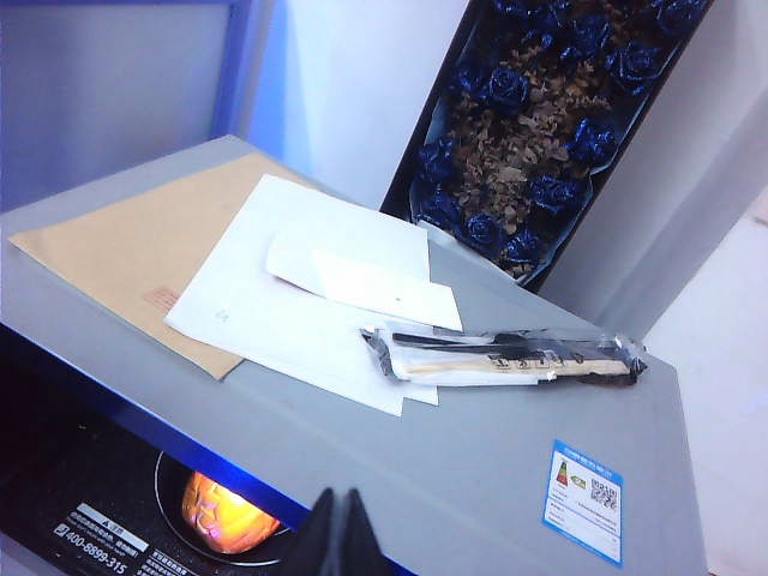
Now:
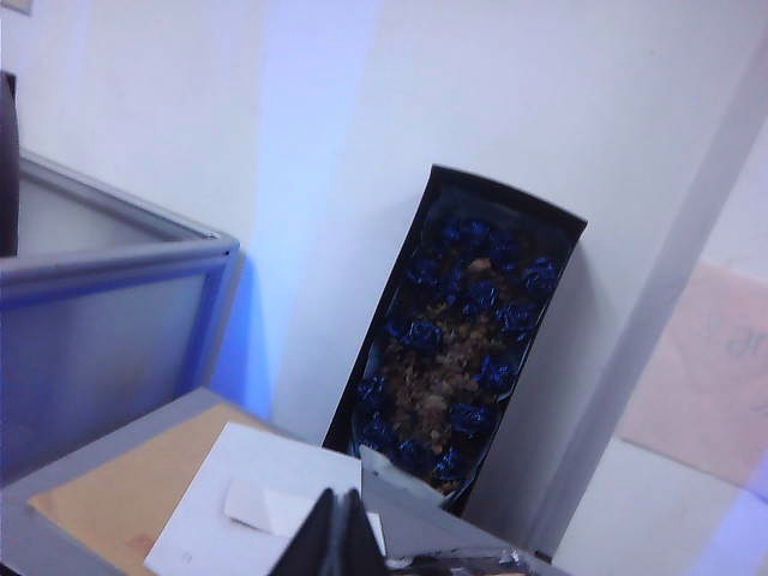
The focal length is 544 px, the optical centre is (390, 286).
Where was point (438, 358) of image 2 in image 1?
[521, 119]
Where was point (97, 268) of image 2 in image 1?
out of view
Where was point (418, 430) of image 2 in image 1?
[488, 206]
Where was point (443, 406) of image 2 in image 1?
[522, 179]
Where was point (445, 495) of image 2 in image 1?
[516, 277]
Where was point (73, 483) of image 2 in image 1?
[71, 223]
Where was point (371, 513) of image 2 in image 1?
[441, 287]
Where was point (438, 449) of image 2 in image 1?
[512, 228]
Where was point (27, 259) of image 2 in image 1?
out of view
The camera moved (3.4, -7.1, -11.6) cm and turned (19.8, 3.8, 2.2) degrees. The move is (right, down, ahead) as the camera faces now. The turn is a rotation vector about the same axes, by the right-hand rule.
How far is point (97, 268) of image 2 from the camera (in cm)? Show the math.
In image 1: out of view, so can't triangulate
Depth by eye: about 62.2 cm
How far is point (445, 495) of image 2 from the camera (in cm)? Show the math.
In image 1: (516, 277)
Lens distortion: small
Without the rotation = (516, 277) rotated by (-19.8, -3.8, -2.2) degrees = (487, 466)
Parallax in x = 487 - 445 = 42 px
Pixels from centre = 487 - 390 = 97 px
Depth = (focal length * move right - pixels from centre * move ahead) / parallax = (544 * 3.4 - 97 * (-11.6)) / 42 = (1849.6 - (-1125.2)) / 42 = 2974.8 / 42 = 70.8 cm
